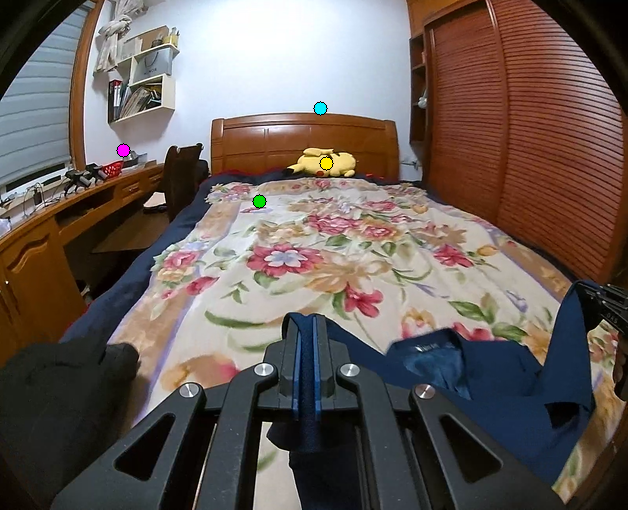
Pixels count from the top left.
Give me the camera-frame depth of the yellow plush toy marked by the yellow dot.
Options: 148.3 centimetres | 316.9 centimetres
148.3 centimetres
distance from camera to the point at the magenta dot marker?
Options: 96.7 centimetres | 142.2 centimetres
142.2 centimetres
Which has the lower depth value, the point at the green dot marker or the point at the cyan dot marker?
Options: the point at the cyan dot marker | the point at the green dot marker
the point at the green dot marker
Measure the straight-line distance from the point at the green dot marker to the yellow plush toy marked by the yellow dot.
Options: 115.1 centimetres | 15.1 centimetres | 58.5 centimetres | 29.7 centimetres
58.5 centimetres
